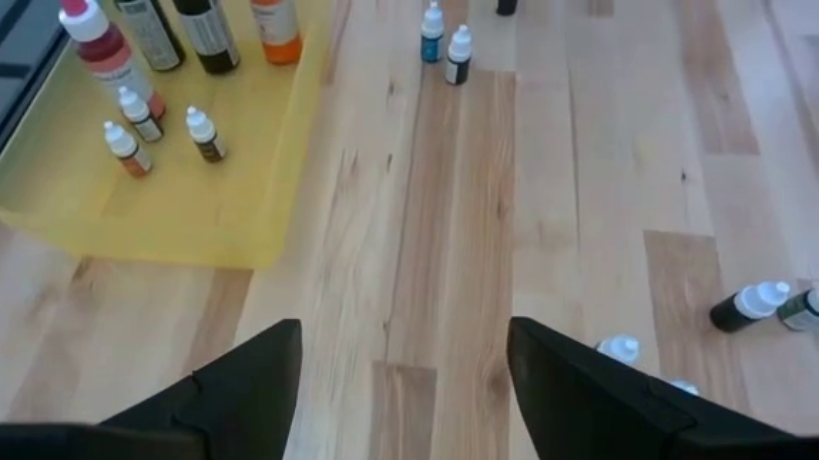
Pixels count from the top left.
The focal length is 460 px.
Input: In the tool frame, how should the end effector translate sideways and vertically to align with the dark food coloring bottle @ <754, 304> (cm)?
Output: 20.6 centimeters right, 5.4 centimeters down
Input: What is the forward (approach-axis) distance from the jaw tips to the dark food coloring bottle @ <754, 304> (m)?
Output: 0.136 meters
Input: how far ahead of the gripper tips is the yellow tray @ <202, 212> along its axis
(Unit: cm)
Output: 23.9 centimeters
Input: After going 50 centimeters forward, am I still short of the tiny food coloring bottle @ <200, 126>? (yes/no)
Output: no
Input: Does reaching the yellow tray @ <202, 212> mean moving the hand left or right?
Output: left
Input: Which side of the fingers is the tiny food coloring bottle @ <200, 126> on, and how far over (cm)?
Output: 13.1 centimeters left
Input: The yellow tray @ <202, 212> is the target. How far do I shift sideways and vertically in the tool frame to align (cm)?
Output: 13.3 centimeters left, 2.8 centimeters down
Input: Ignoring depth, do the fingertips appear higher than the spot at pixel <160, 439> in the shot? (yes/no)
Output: yes
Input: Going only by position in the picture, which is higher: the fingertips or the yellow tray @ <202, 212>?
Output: the yellow tray @ <202, 212>
